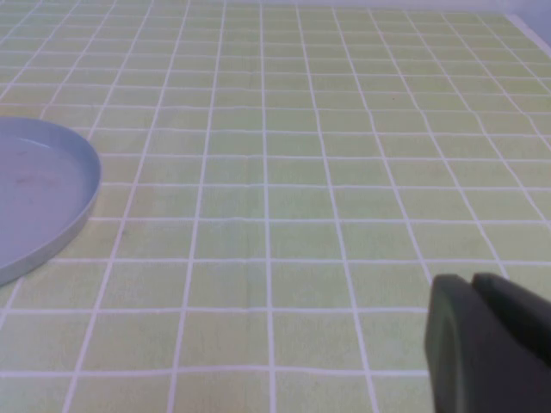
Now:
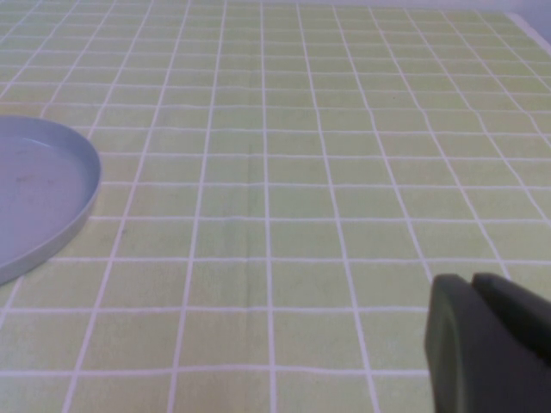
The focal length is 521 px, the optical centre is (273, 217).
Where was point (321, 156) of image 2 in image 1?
[320, 157]
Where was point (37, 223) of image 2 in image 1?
[37, 224]
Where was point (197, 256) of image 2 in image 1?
[197, 257]
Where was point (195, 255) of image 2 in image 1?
[195, 257]
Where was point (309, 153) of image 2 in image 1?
[309, 154]
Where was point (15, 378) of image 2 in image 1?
[15, 378]
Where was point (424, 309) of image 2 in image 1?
[424, 310]
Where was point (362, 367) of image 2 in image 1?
[361, 368]
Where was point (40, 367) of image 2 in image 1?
[40, 368]
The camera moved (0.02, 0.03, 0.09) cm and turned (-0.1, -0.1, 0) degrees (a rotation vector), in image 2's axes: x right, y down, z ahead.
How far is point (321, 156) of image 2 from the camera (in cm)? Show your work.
Match in image 1: (320, 157)
Lens distortion: small
With the camera's turn undone = (320, 157) rotated by (0.1, 0.1, 0) degrees = (321, 156)
Disparity in x = 321 - 321 = 0 px, too small to triangulate
Estimated depth ≈ 44.4 cm
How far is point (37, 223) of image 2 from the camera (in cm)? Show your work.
Match in image 1: (37, 224)
Lens distortion: small
With the camera's turn undone = (37, 224) rotated by (0.1, 0.1, 0) degrees = (38, 223)
Disparity in x = 38 - 37 = 1 px, too small to triangulate
Estimated depth ≈ 36.1 cm
